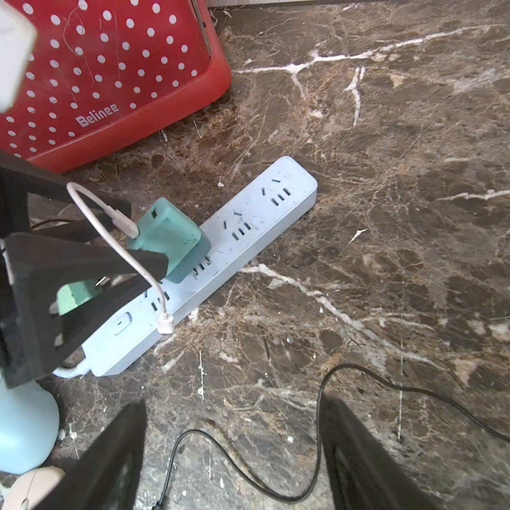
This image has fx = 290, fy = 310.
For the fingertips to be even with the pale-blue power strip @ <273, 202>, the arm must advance 166 mm.
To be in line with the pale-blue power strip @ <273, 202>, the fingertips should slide 31 mm right.
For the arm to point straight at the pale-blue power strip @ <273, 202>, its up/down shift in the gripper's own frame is 17 mm up.
